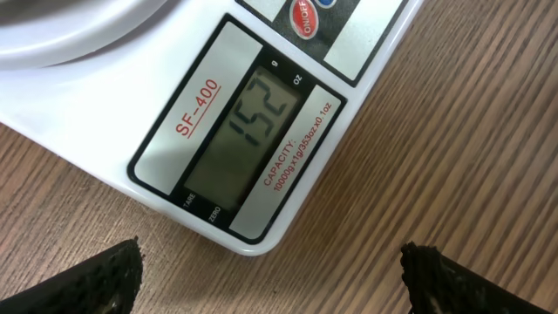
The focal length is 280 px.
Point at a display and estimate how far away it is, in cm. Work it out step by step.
Location: (256, 120)
Edge pixels: (208, 199), (281, 82)
Apparent size = √((281 − 208)² + (199 − 82)²) = 138 px
Actual size ≈ 5.1 cm
Distance = focal length × actual size / apparent size = 280 × 5.1 / 138 = 10.3 cm
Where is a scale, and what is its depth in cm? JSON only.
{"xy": [200, 113], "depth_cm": 10.1}
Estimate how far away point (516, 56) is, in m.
0.136
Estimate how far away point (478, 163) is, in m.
0.135
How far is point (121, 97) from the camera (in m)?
0.096
